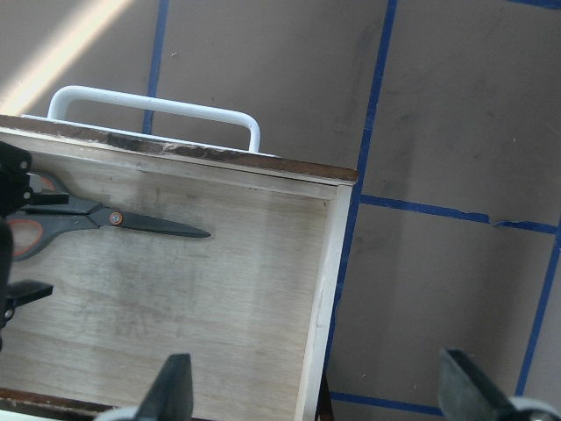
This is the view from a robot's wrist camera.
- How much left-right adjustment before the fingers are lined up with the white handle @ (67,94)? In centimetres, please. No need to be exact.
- About 18 cm to the left.
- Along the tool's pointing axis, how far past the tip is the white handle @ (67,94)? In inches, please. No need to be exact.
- About 7 in along the axis.
